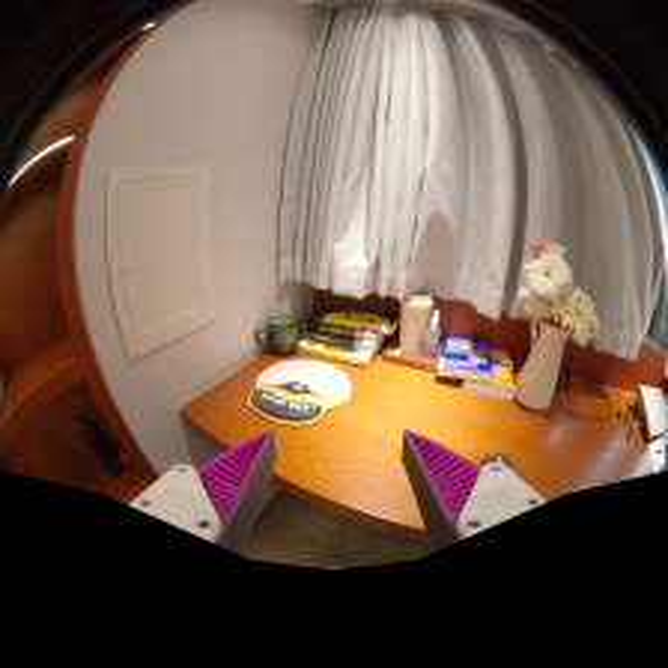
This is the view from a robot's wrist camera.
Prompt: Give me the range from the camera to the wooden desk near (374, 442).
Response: roughly 45.1 cm

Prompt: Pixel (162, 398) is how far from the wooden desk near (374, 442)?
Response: roughly 44.5 cm

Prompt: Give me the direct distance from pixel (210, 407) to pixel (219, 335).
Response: roughly 17.4 cm

